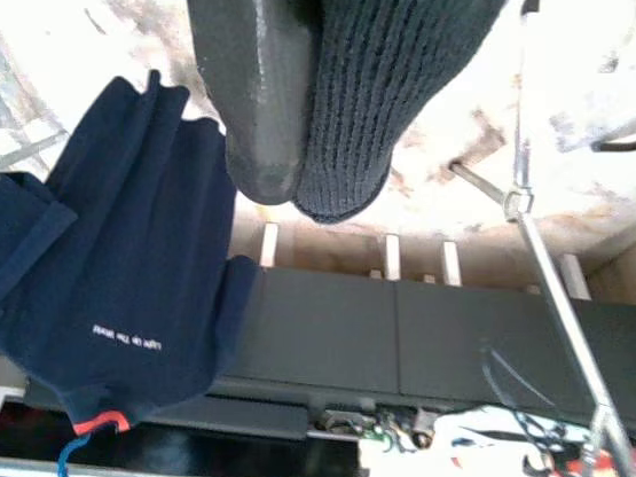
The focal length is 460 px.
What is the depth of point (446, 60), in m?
0.067
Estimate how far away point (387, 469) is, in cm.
137.0
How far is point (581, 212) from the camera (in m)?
1.283
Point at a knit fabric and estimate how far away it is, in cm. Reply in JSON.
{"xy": [107, 288], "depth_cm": 64.2}
